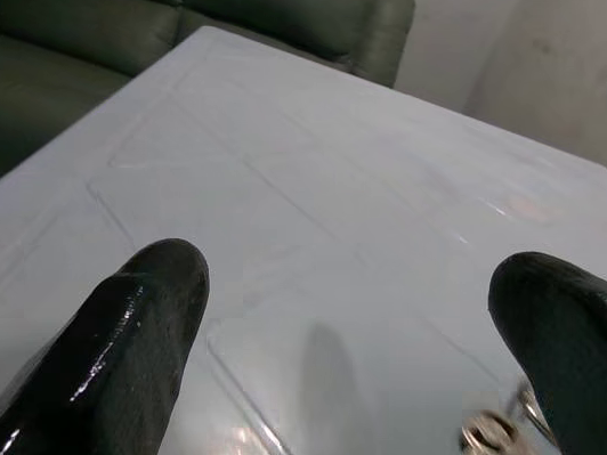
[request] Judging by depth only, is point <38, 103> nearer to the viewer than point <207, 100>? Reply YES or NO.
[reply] NO.
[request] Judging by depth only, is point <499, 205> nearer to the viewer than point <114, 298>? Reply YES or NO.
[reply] NO.
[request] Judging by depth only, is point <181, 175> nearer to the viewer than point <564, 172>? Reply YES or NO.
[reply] YES.
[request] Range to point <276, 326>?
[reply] 0.190 m.
